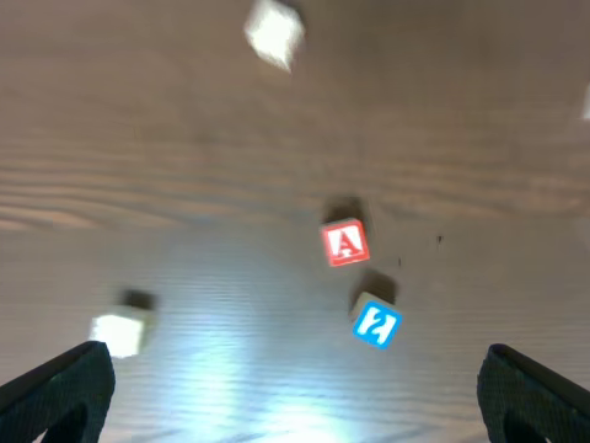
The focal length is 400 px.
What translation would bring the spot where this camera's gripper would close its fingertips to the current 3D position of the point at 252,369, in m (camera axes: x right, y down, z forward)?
(-0.035, 0.094, 0.249)

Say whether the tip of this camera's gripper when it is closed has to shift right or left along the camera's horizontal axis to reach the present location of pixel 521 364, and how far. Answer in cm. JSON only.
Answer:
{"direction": "right", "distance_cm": 4.7}

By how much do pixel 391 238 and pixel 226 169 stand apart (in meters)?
0.149

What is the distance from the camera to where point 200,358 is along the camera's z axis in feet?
1.133

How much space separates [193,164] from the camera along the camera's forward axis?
13.20 inches

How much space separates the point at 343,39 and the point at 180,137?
15.7 cm

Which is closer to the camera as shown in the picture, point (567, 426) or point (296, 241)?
point (567, 426)

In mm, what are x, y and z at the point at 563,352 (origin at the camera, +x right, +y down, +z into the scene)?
(227, 111, 336)

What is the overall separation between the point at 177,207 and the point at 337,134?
0.483ft

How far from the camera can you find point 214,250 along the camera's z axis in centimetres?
33.9

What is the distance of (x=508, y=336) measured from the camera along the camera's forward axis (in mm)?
336

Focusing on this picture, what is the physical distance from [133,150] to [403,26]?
0.246 metres

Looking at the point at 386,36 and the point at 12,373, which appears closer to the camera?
the point at 386,36

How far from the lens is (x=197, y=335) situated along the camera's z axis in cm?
34.4

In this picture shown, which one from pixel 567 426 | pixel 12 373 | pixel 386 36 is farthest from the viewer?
pixel 12 373

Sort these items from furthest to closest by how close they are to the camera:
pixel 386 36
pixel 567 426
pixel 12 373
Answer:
pixel 12 373 > pixel 386 36 > pixel 567 426

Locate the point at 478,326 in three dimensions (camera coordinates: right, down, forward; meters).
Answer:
(0.155, 0.089, 0.336)

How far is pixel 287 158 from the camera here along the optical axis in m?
0.333

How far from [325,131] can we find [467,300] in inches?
7.30

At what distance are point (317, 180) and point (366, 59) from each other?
0.347ft

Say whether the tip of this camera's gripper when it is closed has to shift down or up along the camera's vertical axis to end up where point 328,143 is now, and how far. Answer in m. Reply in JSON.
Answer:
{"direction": "up", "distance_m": 0.098}

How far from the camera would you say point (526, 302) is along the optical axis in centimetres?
33.4

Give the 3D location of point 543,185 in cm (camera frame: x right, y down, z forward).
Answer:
(20.4, -3.0, 32.7)

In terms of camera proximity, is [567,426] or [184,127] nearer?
[567,426]

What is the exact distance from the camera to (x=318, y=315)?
13.38 inches

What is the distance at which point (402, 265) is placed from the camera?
0.335m

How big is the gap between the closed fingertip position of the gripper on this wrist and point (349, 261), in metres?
0.216
